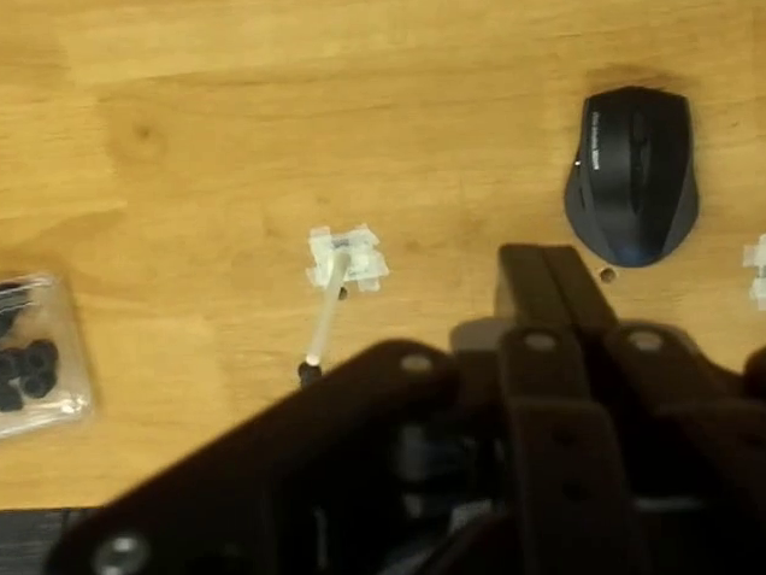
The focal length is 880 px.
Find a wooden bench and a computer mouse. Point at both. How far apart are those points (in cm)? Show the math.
Wooden bench: at (345, 69), depth: about 49.6 cm
Computer mouse: at (632, 175), depth: about 48.3 cm
Offset in the image plane: about 16.9 cm
Depth offset = 49.6 - 48.3 = 1.3 cm
Straight-line distance = sqrt(offset in the image plane^2 + depth offset^2) = sqrt(16.9^2 + 1.3^2) = 16.9 cm
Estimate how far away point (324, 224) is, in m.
0.53
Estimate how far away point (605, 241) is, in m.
0.50
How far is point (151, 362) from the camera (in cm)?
58.1
